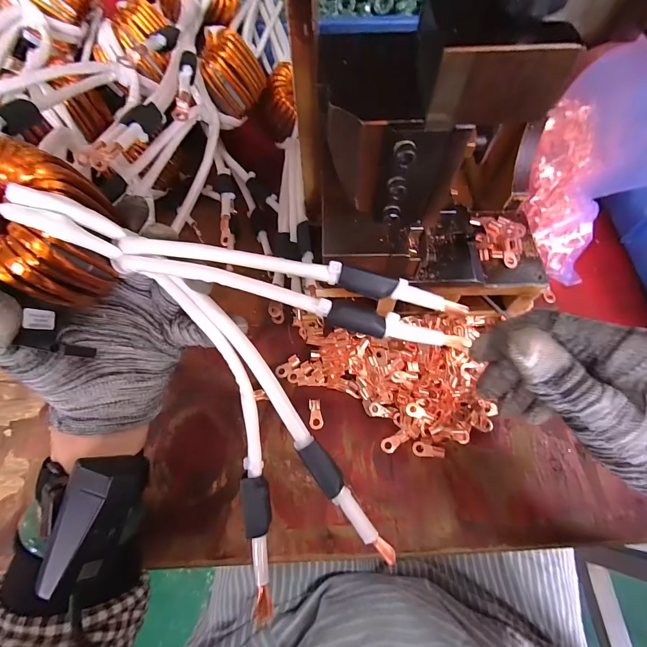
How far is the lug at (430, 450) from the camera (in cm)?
27.1
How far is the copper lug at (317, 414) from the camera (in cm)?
28.6
